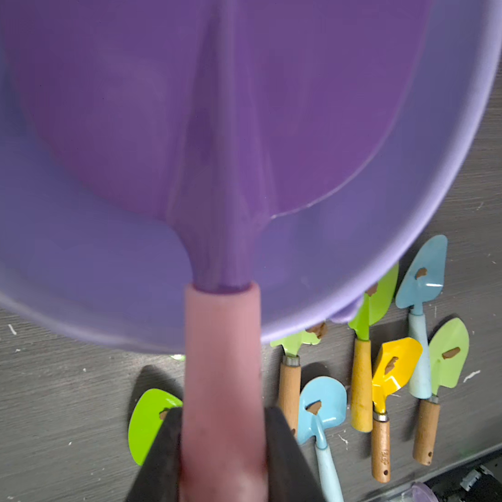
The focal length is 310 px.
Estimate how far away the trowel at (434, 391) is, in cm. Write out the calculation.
Physical size ≈ 19.3 cm
Opposite edges: (413, 457), (458, 318)
Size in pixels = √((458 − 413)² + (457 − 318)²) = 146 px
Depth = focal length × physical size / size in pixels = 310 × 19.3 / 146 = 41.0 cm
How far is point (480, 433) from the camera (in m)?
0.506
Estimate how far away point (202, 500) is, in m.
0.070
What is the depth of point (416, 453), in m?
0.425
